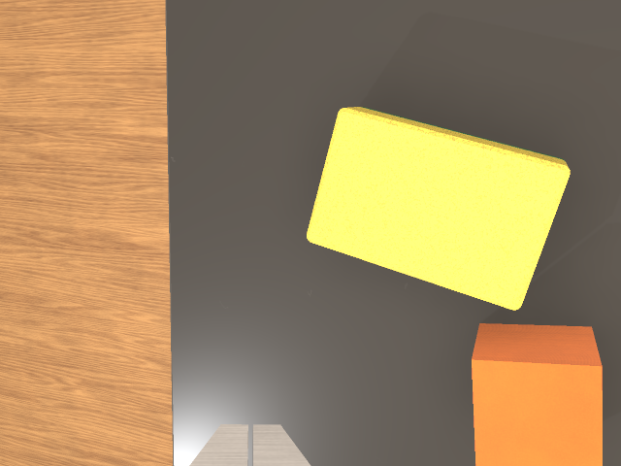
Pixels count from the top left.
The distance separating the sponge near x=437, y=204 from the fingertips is 8.9 in.
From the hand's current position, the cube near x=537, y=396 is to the right.
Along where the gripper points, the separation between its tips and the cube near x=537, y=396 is 6.7 in.
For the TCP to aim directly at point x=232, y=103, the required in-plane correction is 0.5 in to the left and 2.2 in up.
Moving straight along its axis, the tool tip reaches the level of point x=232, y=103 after 11.5 in.
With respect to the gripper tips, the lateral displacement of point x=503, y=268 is 4.7 in to the right.
